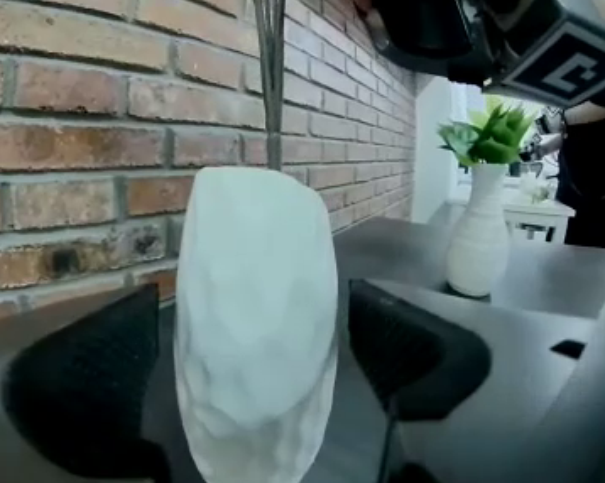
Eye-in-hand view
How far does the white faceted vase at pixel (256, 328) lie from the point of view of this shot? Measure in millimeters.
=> ~75 millimeters
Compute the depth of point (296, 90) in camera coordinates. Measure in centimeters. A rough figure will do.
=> ~43 centimeters
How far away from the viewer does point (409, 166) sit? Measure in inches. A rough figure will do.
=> ~50 inches
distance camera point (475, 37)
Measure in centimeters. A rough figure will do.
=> ~9 centimeters
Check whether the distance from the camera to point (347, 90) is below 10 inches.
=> no
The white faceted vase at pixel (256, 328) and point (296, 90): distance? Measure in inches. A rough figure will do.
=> ~19 inches
